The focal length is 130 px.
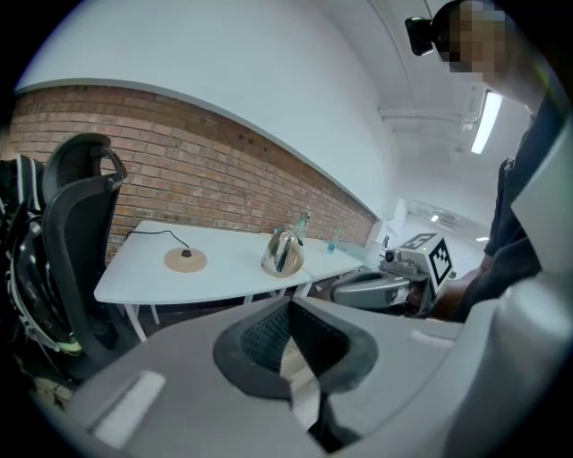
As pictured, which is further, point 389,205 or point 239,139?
point 389,205

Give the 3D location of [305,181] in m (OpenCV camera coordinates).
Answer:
(0.147, -0.442, 1.198)

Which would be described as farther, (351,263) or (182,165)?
(351,263)

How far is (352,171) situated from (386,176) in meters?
1.389

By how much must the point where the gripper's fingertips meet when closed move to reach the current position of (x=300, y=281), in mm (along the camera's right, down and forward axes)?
(40, 186, 483)

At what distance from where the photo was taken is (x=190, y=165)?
24.58 inches

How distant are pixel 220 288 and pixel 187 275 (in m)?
0.121

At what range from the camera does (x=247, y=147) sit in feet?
2.590

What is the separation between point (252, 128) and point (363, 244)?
313.0 cm

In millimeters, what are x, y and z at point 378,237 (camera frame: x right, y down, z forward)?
(2110, 202, 2890)

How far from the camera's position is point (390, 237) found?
4.652 metres

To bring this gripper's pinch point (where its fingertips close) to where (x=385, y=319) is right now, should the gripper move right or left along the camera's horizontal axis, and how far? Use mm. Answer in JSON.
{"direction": "right", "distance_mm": 45}

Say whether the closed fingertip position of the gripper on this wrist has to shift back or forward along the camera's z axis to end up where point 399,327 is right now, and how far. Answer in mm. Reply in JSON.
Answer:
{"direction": "back", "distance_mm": 63}

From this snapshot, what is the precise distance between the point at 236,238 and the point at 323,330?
0.842 m

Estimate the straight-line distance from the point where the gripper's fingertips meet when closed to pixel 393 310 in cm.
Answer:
17.3

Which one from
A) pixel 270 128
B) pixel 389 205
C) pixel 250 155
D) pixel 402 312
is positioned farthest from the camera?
pixel 389 205

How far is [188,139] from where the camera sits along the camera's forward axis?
1.850ft

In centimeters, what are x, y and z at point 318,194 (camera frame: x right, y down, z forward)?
(29.7, -36.1, 136.8)

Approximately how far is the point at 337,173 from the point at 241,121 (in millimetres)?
954

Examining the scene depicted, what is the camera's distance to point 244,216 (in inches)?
37.61

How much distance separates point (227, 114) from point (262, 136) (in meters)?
0.287

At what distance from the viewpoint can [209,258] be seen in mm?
511

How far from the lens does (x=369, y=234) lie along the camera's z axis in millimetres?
2946

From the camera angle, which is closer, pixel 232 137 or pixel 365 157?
pixel 232 137

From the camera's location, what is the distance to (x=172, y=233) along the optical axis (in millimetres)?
530

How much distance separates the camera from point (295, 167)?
1.076 meters

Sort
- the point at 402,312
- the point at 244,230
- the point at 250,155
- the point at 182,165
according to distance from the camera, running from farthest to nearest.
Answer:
1. the point at 244,230
2. the point at 250,155
3. the point at 182,165
4. the point at 402,312
